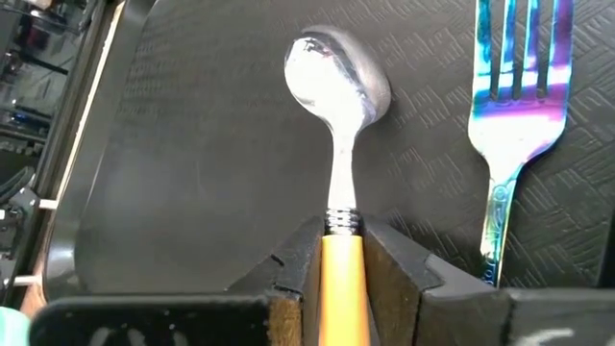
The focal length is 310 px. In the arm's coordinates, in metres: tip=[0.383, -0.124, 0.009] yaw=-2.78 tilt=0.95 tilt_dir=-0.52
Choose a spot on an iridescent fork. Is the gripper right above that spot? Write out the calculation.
Iridescent fork: pixel (517, 106)
Spot straight below the gripper: (368, 230)
Error right in the image: about 0.055 m
Error up in the image: about 0.033 m
Image right, in the arm's axes = (cos(yaw), sin(yaw)) = (cos(-2.78), sin(-2.78)) = (-0.935, -0.354)
Image up, in the arm's axes = (-sin(yaw), cos(yaw)) = (0.354, -0.935)
Move = error right * image right + error up * image up = 0.055 * (-0.935, -0.354) + 0.033 * (0.354, -0.935) = (-0.040, -0.050) m
Goal = tip + move = (0.383, -0.124) + (-0.040, -0.050) = (0.343, -0.174) m
Length of the move = sqrt((-0.040)^2 + (-0.050)^2) = 0.064 m
Lined up (within 0.02 m)? 0.064 >= 0.02, so no
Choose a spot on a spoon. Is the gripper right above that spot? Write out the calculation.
Spoon: pixel (336, 86)
Spot straight below the gripper: (368, 230)
Error right in the image: about 0.008 m, after correcting for the viewing angle (in raw pixels, the point is left of the landing spot)
Error up in the image: about 0.046 m
Image right, in the arm's axes = (cos(yaw), sin(yaw)) = (cos(-2.78), sin(-2.78)) = (-0.935, -0.354)
Image up, in the arm's axes = (-sin(yaw), cos(yaw)) = (0.354, -0.935)
Move = error right * image right + error up * image up = 0.008 * (-0.935, -0.354) + 0.046 * (0.354, -0.935) = (0.009, -0.046) m
Goal = tip + move = (0.383, -0.124) + (0.009, -0.046) = (0.392, -0.170) m
Length of the move = sqrt(0.009^2 + (-0.046)^2) = 0.047 m
Lined up (within 0.02 m)? 0.047 >= 0.02, so no
